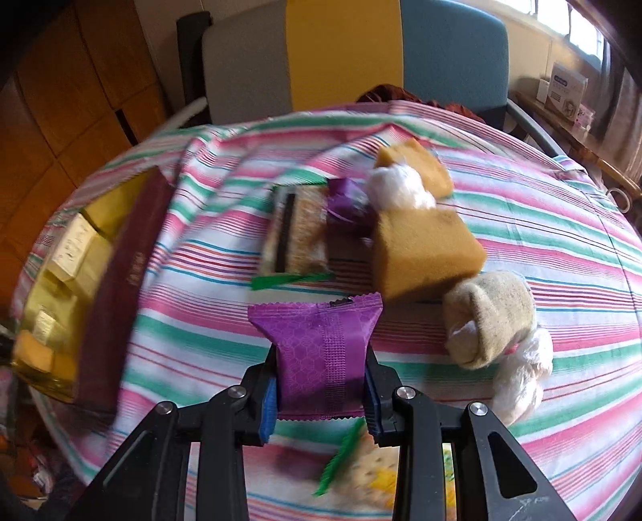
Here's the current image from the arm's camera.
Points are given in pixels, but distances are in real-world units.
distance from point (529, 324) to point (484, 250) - 6.1 cm.
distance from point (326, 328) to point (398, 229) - 7.8 cm.
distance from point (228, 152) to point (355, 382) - 35.6 cm.
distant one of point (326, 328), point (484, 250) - Point (484, 250).
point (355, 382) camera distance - 9.0 cm.
